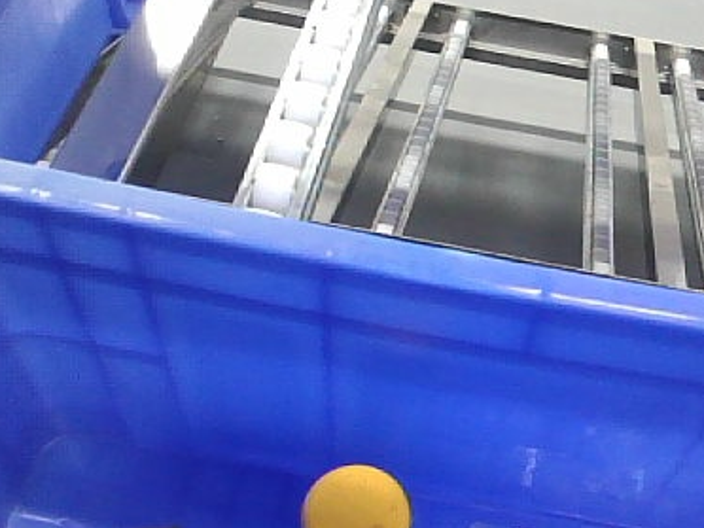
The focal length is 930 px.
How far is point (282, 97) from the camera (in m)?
0.560
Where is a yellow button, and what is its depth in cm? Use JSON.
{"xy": [358, 510], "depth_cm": 33.3}
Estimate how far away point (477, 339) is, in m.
0.312
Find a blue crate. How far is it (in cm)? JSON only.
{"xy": [86, 362], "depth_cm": 36.8}
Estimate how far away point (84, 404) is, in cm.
39.8
